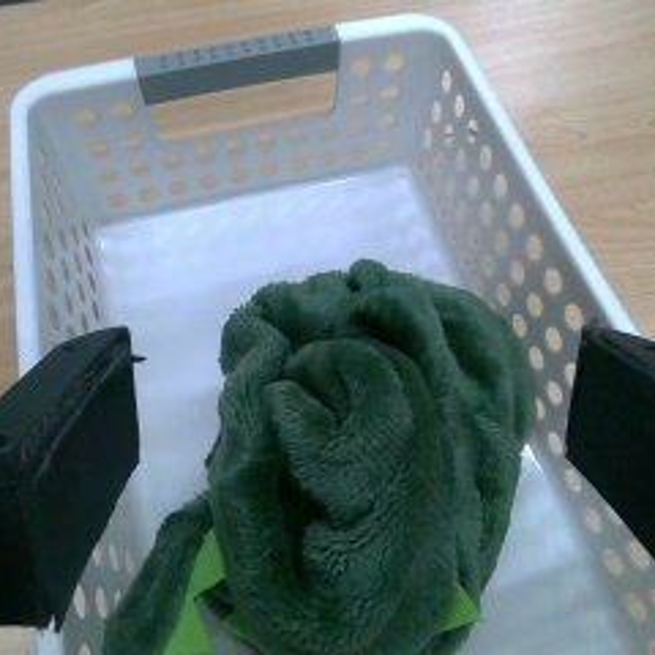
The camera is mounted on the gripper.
Q: What's farther from the viewpoint: the bright green tag located at (206, 574) or the grey handle located at (241, 64)?
A: grey handle
Q: What's farther from the viewpoint: the basket located at (55, 246) or the towel located at (369, 451)?
A: basket
Q: Any idea how far the grey handle located at (241, 64) is from the basket located at (55, 246) (cm)? Digits only.
A: 9.9
Q: length the grey handle located at (241, 64) please
Answer in cm. Digits only.
A: 7.8
Q: how wide would u say the grey handle located at (241, 64) is
Answer in cm. Digits only.
A: 1.7
